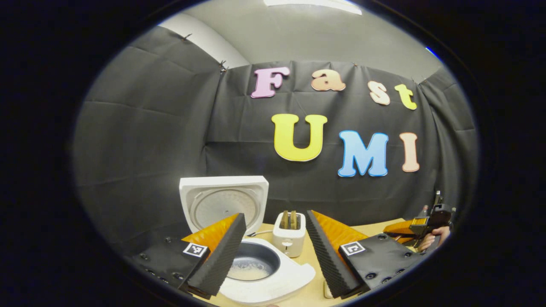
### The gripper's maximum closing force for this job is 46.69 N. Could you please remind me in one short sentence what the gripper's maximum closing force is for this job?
The gripper's maximum closing force for this job is 46.69 N.

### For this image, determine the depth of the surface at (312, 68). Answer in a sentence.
By my estimate, the surface at (312, 68) is 33.3 inches from the camera.

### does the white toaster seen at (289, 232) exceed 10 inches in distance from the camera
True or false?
true

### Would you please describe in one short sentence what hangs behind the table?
A dark curtain decorated with colourful letters hangs behind the table.

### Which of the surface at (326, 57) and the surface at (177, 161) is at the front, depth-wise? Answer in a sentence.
In this photo, of the surface at (326, 57) and the surface at (177, 161), the one closer to the camera is the surface at (177, 161).

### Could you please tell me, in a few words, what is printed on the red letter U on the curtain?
The letter U is yellow.

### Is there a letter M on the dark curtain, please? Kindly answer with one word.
Yes

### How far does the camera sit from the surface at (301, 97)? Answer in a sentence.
From the viewpoint of this photo, the surface at (301, 97) is 33.4 inches away.

